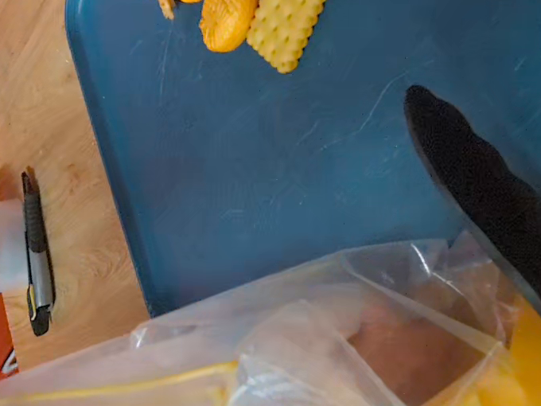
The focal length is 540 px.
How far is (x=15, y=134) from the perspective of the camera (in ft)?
1.83

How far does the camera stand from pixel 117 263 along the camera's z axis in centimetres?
43.4

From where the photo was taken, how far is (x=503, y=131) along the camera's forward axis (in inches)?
8.00

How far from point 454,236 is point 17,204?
1.611 ft

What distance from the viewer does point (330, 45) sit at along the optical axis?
0.811 ft

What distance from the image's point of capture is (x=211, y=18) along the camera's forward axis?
27.3 cm

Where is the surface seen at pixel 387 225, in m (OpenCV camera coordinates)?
(0.050, 0.008, 0.244)

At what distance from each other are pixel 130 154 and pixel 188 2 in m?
0.13

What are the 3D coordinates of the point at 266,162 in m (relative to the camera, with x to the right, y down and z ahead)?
(-0.004, -0.021, 0.288)

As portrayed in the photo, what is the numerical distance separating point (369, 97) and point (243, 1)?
3.07 inches

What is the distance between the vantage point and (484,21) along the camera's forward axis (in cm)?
20.0

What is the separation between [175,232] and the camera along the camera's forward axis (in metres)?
0.36

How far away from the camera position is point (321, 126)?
0.26 meters

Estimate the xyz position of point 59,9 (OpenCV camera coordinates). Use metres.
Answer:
(-0.187, -0.159, 0.443)

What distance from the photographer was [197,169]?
13.02 inches

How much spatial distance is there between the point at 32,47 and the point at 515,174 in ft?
1.51
